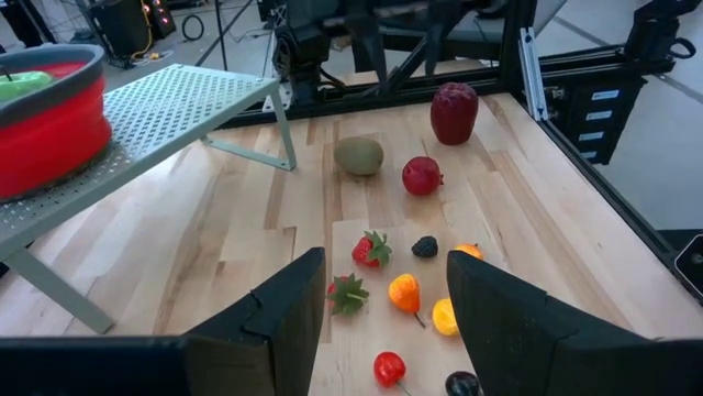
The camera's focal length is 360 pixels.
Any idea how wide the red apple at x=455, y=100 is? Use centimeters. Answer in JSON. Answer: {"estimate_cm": 6}
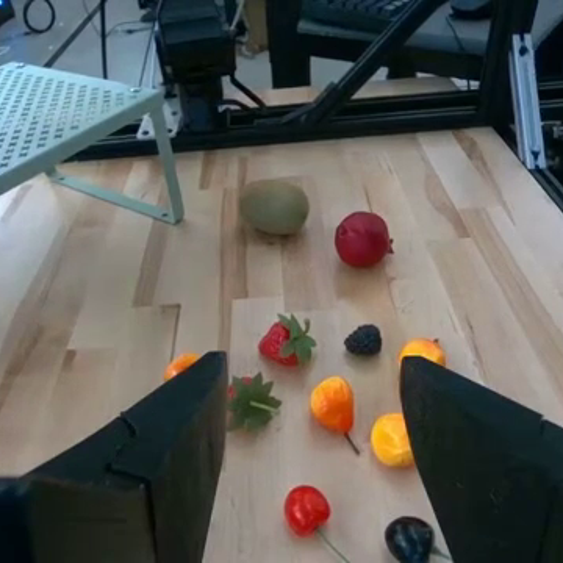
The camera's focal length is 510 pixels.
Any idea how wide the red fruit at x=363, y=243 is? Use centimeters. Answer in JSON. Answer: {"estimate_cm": 5}
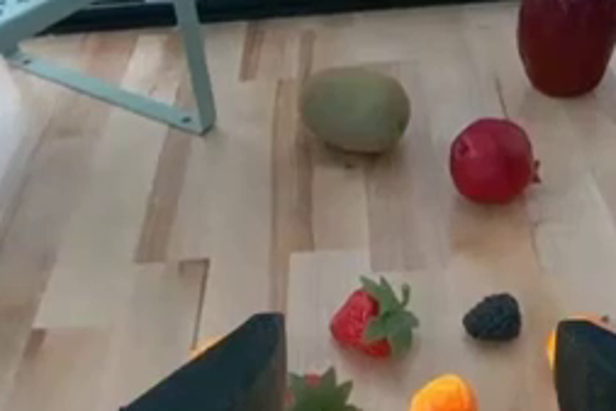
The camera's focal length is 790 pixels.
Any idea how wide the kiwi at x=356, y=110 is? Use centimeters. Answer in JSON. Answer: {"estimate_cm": 7}
